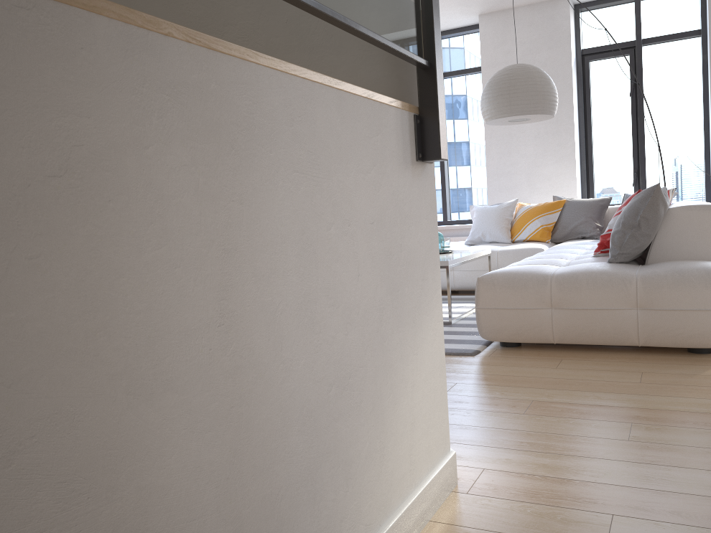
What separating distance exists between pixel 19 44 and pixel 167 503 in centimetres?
57

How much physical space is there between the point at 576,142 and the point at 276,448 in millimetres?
6736

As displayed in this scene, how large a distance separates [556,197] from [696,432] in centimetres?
436

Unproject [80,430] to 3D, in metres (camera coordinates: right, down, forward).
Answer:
(-0.31, 0.18, 0.71)

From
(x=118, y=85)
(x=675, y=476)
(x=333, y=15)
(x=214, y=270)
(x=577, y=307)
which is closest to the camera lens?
(x=118, y=85)

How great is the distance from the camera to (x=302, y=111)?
3.75 feet

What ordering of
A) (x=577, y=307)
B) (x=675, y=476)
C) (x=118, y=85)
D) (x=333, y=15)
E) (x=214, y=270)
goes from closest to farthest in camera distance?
(x=118, y=85)
(x=214, y=270)
(x=333, y=15)
(x=675, y=476)
(x=577, y=307)

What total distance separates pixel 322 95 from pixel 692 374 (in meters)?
2.33

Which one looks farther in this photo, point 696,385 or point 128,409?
point 696,385

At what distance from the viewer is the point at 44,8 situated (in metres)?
0.68

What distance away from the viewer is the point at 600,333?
3.24m

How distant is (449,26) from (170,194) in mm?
7529

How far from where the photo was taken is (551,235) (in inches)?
236

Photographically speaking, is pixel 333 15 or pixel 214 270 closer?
pixel 214 270

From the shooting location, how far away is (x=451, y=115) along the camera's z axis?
8.03 meters

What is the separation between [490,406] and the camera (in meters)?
2.52

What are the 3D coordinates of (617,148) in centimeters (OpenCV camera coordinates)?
(297, -134, 720)

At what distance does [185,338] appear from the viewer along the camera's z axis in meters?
0.86

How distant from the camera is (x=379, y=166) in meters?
1.43

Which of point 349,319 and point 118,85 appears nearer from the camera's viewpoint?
point 118,85

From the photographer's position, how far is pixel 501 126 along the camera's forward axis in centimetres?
730

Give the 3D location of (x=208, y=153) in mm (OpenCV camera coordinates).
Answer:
(-210, -161, 911)

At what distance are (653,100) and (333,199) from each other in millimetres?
6860
